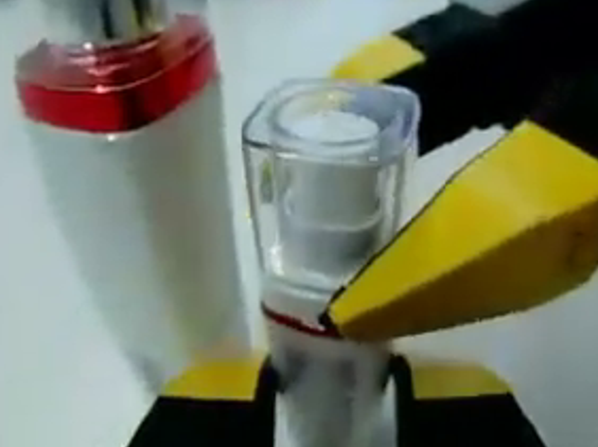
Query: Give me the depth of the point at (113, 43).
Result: Approximately 2.8 inches.
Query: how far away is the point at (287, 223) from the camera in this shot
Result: Approximately 3.0 inches.
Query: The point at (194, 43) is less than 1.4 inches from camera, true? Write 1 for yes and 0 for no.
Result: 0
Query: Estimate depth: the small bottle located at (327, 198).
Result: Approximately 2.8 inches.
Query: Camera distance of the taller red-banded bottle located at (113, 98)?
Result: Approximately 2.8 inches.
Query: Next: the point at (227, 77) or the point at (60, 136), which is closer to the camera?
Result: The point at (60, 136).
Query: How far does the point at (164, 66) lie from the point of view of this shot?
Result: Approximately 3.0 inches.
